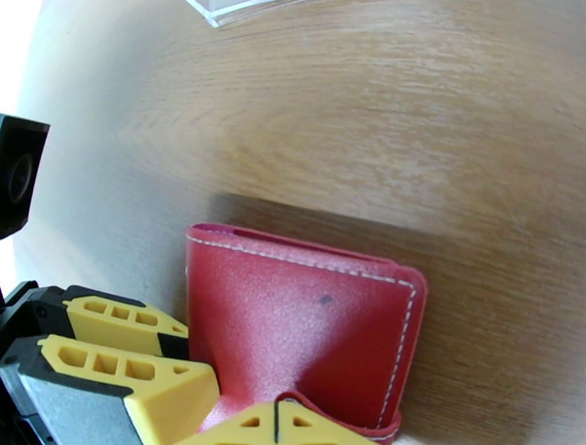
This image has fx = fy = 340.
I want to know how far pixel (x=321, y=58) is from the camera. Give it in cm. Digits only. 9.2
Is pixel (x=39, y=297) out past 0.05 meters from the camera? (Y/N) Y
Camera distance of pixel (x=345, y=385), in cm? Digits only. 8.1
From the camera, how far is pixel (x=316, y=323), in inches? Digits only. 3.3
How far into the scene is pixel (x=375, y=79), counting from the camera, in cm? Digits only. 8.5
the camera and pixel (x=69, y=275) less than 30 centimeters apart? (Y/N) Y
